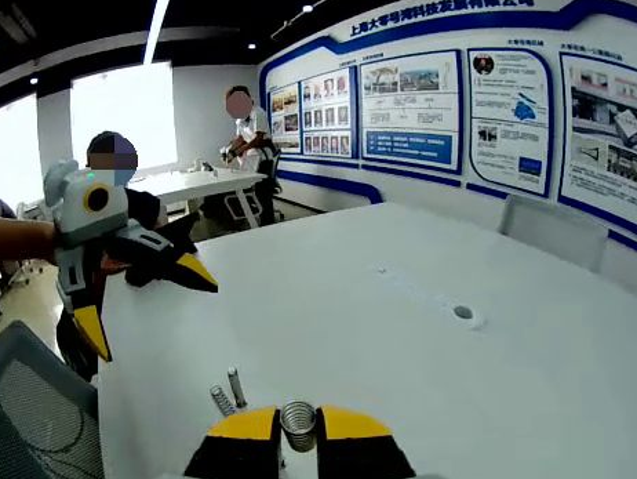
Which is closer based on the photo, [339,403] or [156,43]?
[339,403]

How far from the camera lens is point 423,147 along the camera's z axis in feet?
7.674

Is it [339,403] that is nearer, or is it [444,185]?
[339,403]

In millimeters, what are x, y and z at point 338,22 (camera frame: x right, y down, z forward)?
(272, -2514, 2669)

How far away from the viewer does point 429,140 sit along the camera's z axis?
226.9cm

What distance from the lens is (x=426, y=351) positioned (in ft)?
1.267

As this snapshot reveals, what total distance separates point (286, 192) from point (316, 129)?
4.284ft

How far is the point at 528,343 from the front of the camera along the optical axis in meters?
0.376

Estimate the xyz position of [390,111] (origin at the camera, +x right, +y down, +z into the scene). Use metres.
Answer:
(0.691, -1.224, 2.515)

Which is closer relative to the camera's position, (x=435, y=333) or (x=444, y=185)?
(x=435, y=333)

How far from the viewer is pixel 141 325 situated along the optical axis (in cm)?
44.6

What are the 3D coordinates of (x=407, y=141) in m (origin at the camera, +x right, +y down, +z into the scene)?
(0.810, -0.902, 2.465)

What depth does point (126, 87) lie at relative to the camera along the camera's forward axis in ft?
10.587

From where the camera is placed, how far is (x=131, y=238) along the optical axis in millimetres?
243

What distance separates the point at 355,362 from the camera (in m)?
0.373

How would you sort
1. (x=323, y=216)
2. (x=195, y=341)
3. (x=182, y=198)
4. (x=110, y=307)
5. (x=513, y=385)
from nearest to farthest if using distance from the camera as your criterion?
(x=513, y=385), (x=195, y=341), (x=110, y=307), (x=323, y=216), (x=182, y=198)

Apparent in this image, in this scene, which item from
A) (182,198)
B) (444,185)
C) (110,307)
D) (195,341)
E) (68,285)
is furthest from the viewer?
(444,185)

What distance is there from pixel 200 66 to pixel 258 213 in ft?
10.065

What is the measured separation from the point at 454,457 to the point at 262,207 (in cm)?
266.7

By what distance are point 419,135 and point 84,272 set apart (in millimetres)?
2587

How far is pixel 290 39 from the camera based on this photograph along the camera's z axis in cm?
344.5

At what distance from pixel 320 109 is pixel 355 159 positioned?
2.801 ft

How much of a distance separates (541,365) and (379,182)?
106.18 inches
